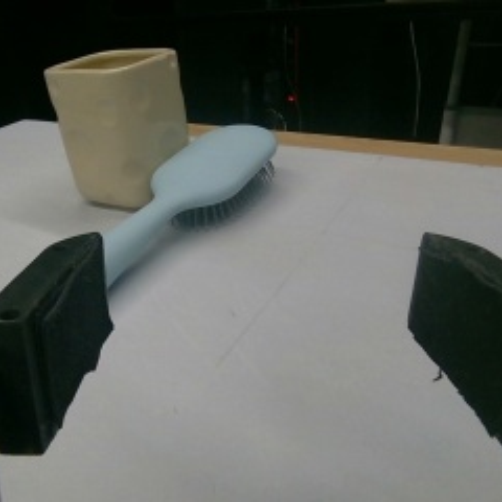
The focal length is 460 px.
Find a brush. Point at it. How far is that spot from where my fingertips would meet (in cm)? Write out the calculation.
Where the fingertips would meet: at (259, 277), depth ≈ 11.2 cm
Brush: at (216, 174), depth ≈ 31.1 cm
Ahead = object depth − fingertip depth = 31.1 − 11.2 = 19.9 cm
Right of the fingertips ≈ -1.3 cm
Down from the fingertips ≈ -5.8 cm
Total distance = √(ahead² + right² + down²) = √(19.9² + (-1.3)² + (-5.8)²) = 20.8 cm
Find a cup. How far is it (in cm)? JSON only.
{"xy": [113, 88], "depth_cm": 30.3}
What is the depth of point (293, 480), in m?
0.160
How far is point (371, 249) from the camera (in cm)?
27.9
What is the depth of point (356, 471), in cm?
16.0
